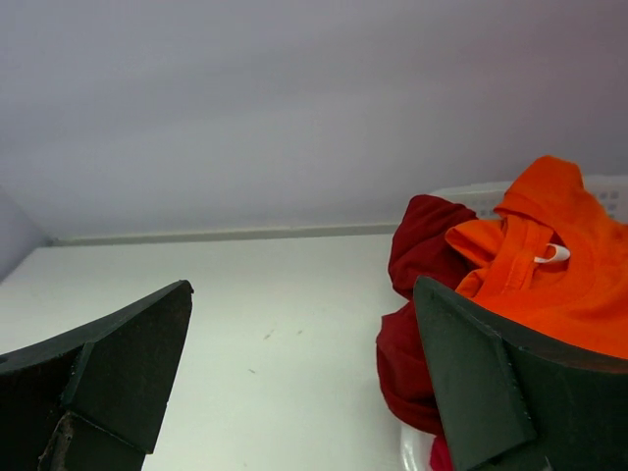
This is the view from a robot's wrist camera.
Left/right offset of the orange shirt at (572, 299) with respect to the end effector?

right: 18.4 centimeters

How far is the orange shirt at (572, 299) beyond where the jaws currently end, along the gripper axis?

roughly 5.6 centimeters

